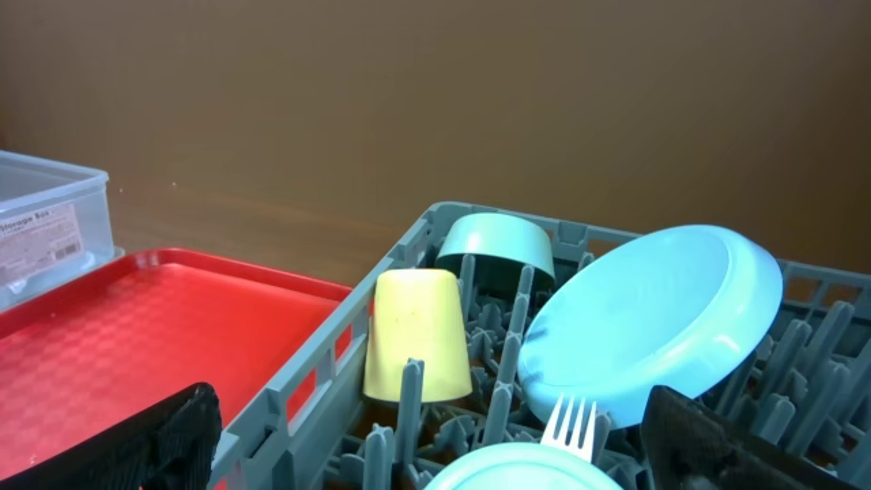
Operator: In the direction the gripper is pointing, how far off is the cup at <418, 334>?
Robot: 16.4cm
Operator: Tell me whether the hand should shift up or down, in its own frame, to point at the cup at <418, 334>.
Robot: down
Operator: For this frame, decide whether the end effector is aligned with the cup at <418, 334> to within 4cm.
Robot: no
